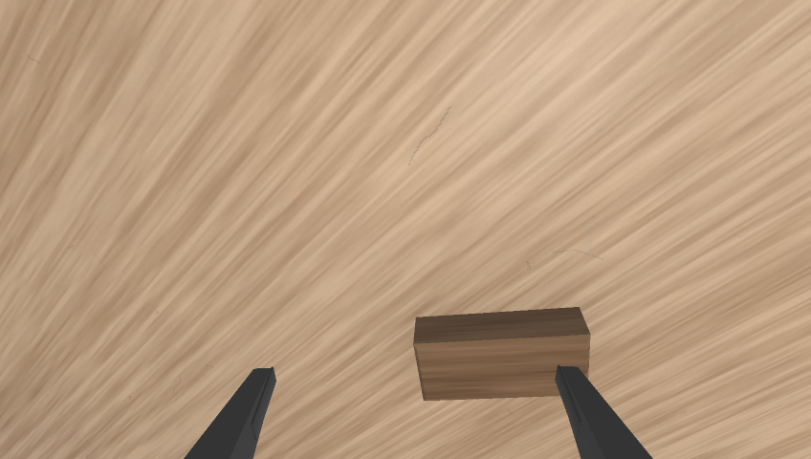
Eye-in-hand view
The sideways correction needed to align the end effector with point (1, 372) is 17 centimetres left.
I need to move sideways to line up with point (688, 396), and the move is 10 centimetres right.
Looking down the gripper's axis, the fingertips are behind point (727, 23) by 2 centimetres.
With respect to the fingers, the block is located on the right.
In the photo, point (727, 23) is found to the right of the gripper.
